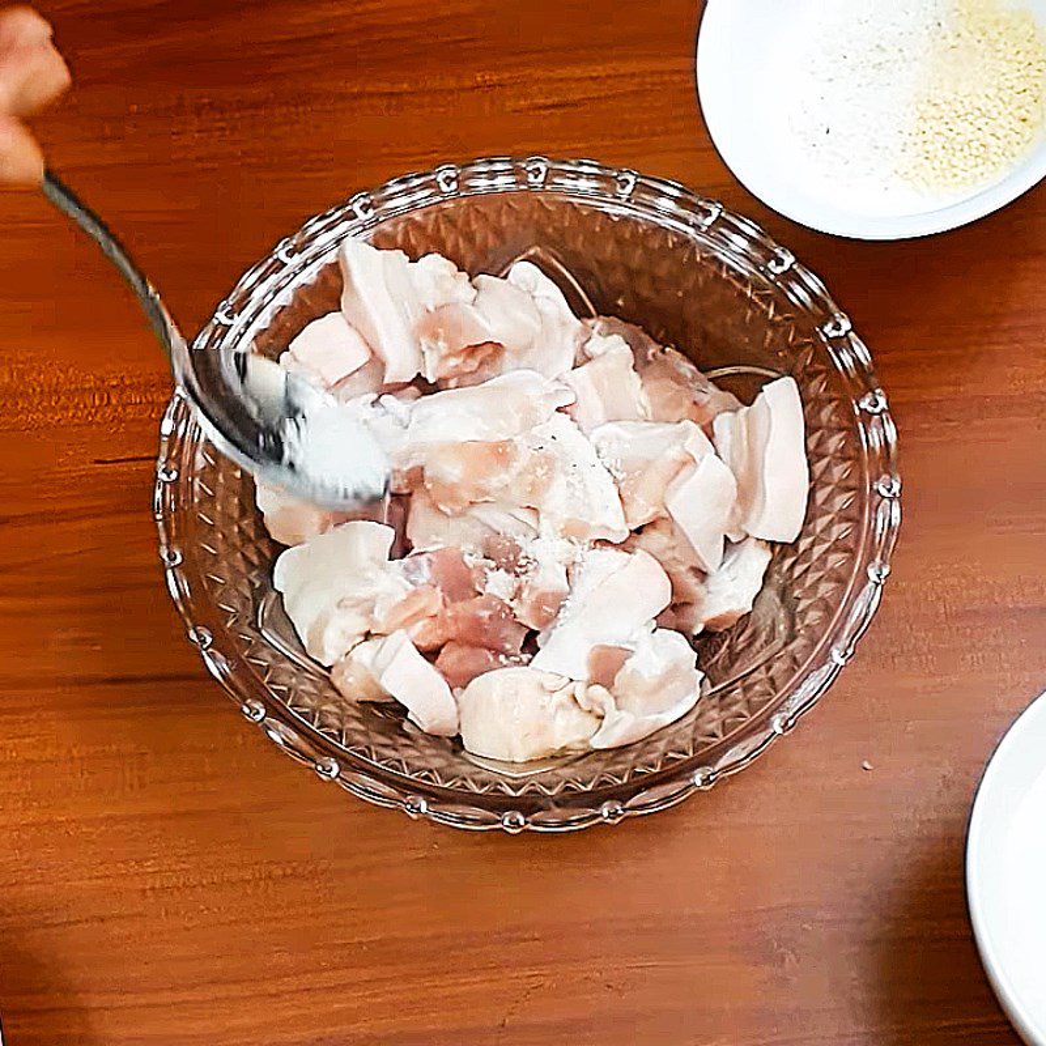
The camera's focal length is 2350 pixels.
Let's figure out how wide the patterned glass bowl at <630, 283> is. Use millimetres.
205 mm.
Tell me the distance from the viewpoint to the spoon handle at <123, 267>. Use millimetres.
606 mm.
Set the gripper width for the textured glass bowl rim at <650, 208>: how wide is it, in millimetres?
201 mm.
